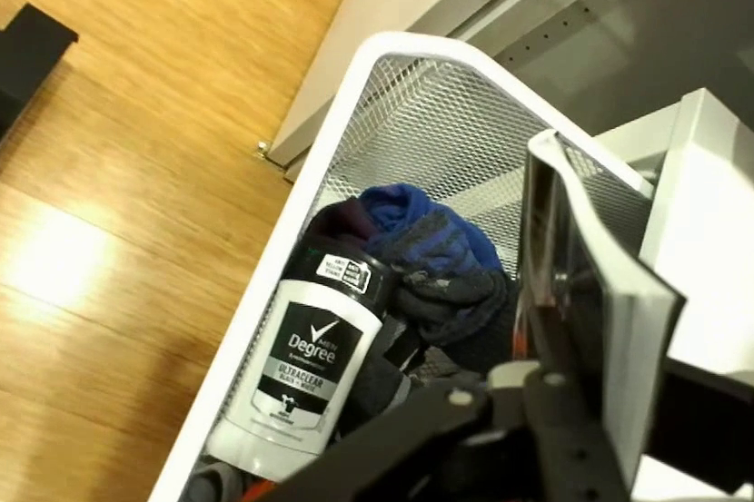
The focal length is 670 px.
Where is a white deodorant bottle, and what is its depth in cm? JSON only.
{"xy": [335, 288], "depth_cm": 40.1}
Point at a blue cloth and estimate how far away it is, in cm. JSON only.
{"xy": [395, 203], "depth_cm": 47.6}
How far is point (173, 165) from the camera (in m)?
1.144
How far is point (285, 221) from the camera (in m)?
0.343
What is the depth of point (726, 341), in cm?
40.5
